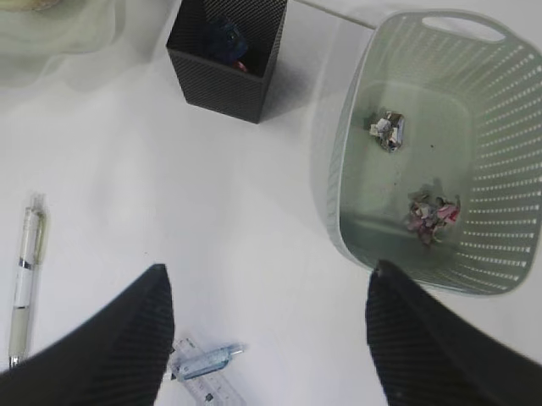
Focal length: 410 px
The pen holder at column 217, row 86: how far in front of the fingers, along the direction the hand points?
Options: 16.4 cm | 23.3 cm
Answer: 23.3 cm
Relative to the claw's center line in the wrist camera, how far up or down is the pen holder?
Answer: up 0.9 cm
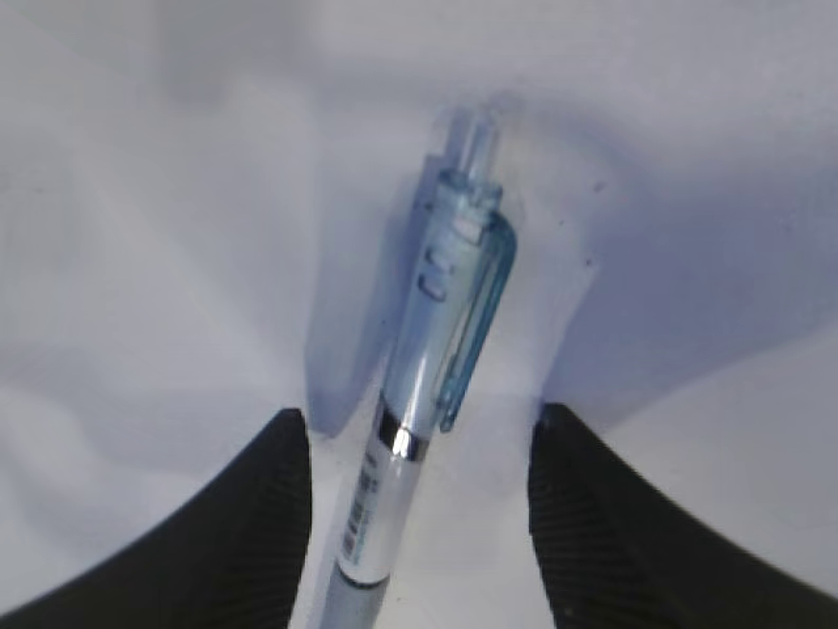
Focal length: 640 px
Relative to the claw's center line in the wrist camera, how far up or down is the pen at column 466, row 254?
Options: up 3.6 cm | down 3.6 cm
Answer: up 3.6 cm
